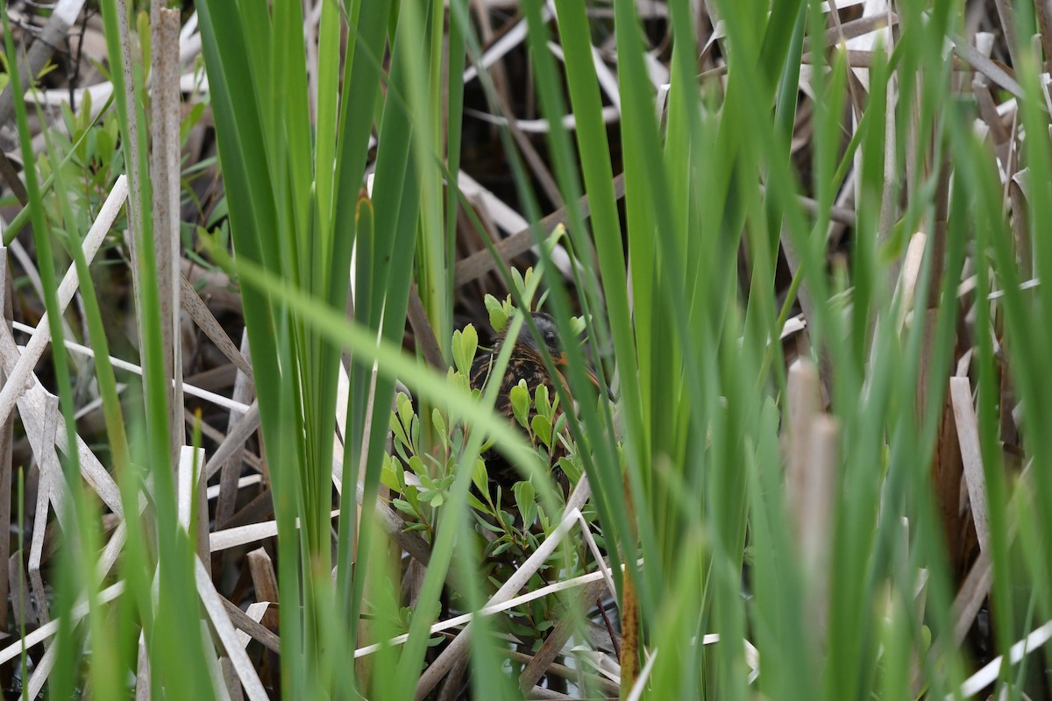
I'd like to know the width of the virginia rail seen at <533, 378>.
A. 7.7 cm
B. 24.9 cm
C. 13.8 cm
D. 44.7 cm
A
